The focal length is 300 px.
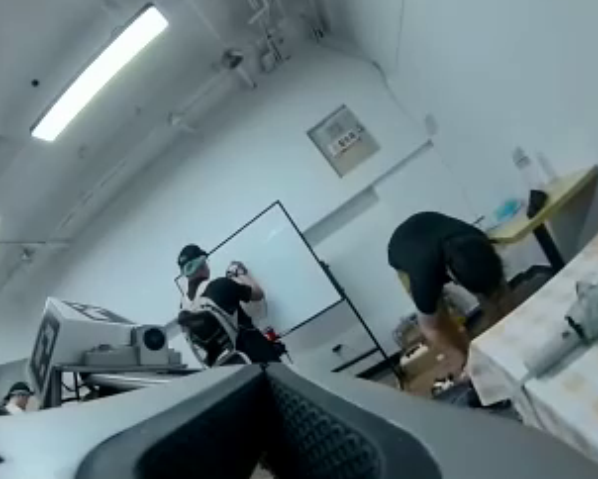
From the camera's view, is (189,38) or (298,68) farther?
(298,68)

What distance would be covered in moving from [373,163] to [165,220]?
2.212 meters

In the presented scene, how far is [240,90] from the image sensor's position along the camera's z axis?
2.912 metres

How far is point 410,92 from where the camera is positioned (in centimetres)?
244.1

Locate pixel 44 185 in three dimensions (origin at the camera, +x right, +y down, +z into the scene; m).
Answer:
(-2.741, -0.555, 2.533)

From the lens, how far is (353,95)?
2.723 m

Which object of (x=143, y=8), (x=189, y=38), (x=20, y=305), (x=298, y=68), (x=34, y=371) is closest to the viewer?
(x=34, y=371)

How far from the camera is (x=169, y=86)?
2602mm

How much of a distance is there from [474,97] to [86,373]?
2.252m

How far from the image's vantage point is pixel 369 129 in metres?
2.699

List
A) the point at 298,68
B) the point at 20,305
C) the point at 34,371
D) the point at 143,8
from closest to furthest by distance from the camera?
the point at 34,371 < the point at 143,8 < the point at 298,68 < the point at 20,305

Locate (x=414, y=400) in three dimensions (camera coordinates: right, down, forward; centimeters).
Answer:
(3.3, 4.6, 7.9)

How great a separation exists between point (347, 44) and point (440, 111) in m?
1.272

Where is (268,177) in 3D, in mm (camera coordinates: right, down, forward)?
(-294, -606, 2842)

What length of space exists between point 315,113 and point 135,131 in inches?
73.81

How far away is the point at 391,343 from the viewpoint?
2654 mm

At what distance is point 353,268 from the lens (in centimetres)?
272.6

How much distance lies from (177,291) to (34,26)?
2.709m

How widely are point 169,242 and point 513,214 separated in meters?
2.969

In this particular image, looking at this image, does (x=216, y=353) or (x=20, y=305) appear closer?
(x=216, y=353)

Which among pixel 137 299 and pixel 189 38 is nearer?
pixel 189 38

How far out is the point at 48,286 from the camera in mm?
3290

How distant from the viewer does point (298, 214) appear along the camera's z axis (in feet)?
9.158
